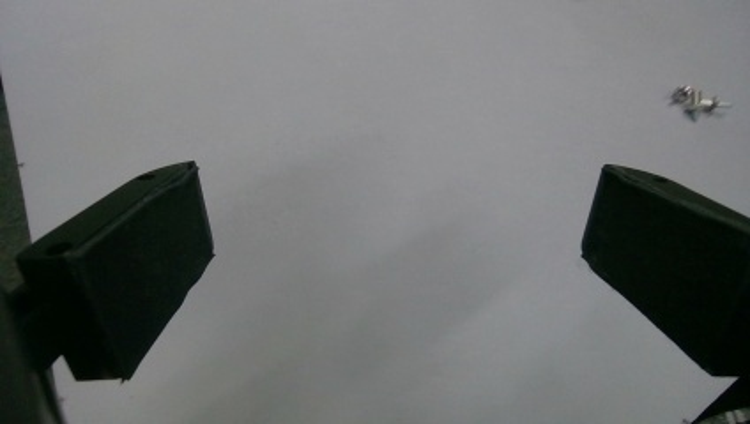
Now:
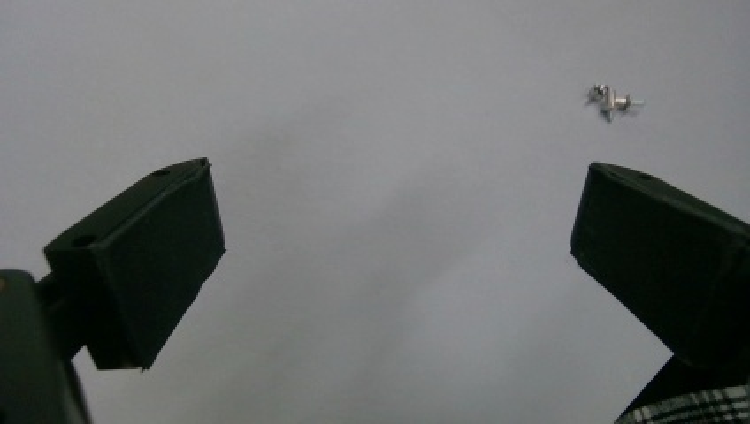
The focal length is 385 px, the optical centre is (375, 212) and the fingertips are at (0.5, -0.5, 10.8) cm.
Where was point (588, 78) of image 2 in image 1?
[671, 82]
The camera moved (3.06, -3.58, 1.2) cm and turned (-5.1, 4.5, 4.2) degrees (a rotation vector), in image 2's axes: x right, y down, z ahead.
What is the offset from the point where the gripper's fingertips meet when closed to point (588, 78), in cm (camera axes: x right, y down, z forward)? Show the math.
In image 1: (671, 82)
Lens distortion: small
Corrected for the turn = (671, 82) rotated by (5.1, -4.5, -4.2) degrees = (624, 31)
Disparity in y = 31 - 78 = -47 px
Pixels from centre = 31 - 212 = -181 px
Depth = (focal length * move down - pixels from centre * move ahead) / disparity = (385 * (-3.58) - (-181) * 1.2) / (-47) = (-1378.3 - (-217.2)) / (-47) = -1161.1 / (-47) = 24.7 cm
Right of the camera: about 13.8 cm
Down from the camera: about -8.7 cm
Offset = (right, down, depth) - fingertips = (13.8, -8.7, 24.7) - (0.5, -0.5, 10.8) = (13.3, -8.2, 13.9) cm
Between the fingers? no
